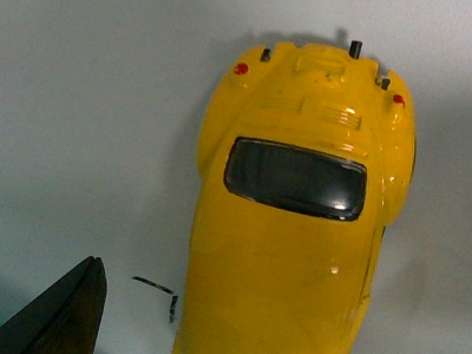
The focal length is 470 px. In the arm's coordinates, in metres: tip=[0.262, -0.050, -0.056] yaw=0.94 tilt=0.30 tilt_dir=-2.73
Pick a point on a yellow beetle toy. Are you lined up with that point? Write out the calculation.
Yellow beetle toy: pixel (294, 249)
Going straight down, the gripper lands at: (286, 260)
Offset right in the image ≈ 0.003 m
Offset up in the image ≈ 0.011 m
Image right, in the arm's axes = (cos(yaw), sin(yaw)) = (cos(0.94), sin(0.94)) = (0.590, 0.808)
Image up, in the arm's axes = (-sin(yaw), cos(yaw)) = (-0.808, 0.590)
Move = offset right × image right + offset up × image up = 0.003 × (0.590, 0.808) + 0.011 × (-0.808, 0.590) = (-0.007, 0.009) m
Target = tip + move = (0.262, -0.050) + (-0.007, 0.009) = (0.255, -0.041) m
Length of the move = √((-0.007)² + 0.009²) = 0.011 m
Lined up (within 0.02 m)? 0.011 < 0.02, so yes
